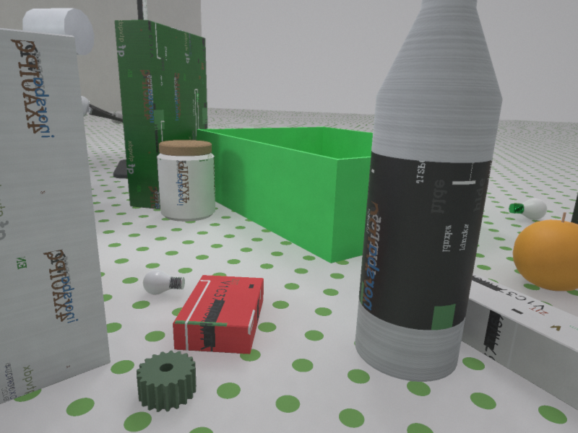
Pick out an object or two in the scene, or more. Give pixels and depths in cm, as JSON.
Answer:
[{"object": "box", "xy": [220, 315], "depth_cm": 30.8}, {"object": "jar", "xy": [186, 180], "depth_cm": 58.6}, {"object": "gear", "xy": [166, 380], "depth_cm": 24.5}, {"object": "bulb", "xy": [529, 208], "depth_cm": 65.8}]

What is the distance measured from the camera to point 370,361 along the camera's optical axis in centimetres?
29.3

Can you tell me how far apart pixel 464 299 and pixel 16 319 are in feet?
0.919

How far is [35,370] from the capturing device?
0.837 ft

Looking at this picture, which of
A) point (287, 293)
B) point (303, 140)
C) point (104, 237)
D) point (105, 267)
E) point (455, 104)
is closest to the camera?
point (455, 104)

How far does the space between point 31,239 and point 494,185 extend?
0.939 metres

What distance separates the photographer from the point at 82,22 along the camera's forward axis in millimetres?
953

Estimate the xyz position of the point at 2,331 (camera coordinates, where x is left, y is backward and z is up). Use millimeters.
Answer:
(167, -238, -67)

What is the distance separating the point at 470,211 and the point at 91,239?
23.7 cm

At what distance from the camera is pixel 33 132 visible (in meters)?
0.225

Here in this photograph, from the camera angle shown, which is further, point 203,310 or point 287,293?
point 287,293

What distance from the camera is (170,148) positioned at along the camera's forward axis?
0.577m

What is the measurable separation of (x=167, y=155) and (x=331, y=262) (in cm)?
28.7

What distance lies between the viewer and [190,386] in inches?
9.98

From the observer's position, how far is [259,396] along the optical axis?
0.260 m

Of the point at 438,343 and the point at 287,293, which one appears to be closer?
the point at 438,343

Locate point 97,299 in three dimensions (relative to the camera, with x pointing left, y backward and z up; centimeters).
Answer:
(12.7, -27.0, -5.5)

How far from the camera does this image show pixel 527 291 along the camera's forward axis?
41.7 centimetres
